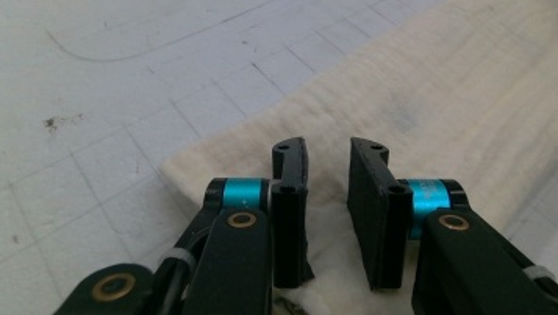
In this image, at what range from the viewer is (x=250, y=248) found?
0.062m

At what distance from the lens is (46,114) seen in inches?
5.19

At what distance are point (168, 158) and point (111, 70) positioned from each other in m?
0.053

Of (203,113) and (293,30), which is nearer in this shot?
(203,113)

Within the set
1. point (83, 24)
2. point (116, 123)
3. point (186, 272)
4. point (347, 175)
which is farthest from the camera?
point (83, 24)

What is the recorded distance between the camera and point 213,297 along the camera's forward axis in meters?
0.052

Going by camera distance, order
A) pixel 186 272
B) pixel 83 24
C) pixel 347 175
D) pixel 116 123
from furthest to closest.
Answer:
1. pixel 83 24
2. pixel 116 123
3. pixel 347 175
4. pixel 186 272

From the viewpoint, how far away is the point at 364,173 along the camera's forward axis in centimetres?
8.6

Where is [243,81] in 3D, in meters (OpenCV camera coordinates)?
(-0.015, -0.033, 0.146)

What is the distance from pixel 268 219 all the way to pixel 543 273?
0.053 metres

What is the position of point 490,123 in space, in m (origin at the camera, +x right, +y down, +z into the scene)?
(0.086, -0.014, 0.134)

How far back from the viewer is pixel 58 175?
4.66 inches

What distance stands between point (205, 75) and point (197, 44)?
0.021m

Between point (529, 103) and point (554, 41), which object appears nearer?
point (529, 103)

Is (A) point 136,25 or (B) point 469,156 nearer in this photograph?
(B) point 469,156

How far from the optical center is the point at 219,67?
0.493 ft

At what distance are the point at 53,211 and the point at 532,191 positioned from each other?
164 millimetres

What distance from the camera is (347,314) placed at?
8.2 cm

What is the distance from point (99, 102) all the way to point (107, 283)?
0.098 m

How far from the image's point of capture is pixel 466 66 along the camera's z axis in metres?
0.161

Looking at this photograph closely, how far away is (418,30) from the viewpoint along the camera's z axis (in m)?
0.173

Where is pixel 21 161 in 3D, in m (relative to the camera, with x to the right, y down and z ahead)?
(-0.089, 0.001, 0.121)

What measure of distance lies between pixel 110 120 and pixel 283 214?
90 mm
